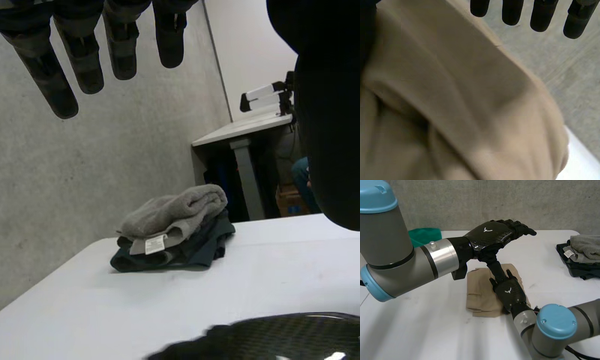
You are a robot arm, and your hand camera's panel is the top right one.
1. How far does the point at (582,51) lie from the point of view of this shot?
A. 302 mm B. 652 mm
B
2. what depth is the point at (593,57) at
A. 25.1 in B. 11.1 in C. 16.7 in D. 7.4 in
A
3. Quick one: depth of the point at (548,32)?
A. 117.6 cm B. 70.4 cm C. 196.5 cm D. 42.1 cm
B
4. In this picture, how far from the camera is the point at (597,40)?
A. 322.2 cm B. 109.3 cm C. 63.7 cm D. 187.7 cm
C
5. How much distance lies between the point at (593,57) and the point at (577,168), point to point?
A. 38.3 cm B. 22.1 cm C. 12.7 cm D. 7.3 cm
A
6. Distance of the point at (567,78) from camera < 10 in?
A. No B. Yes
A
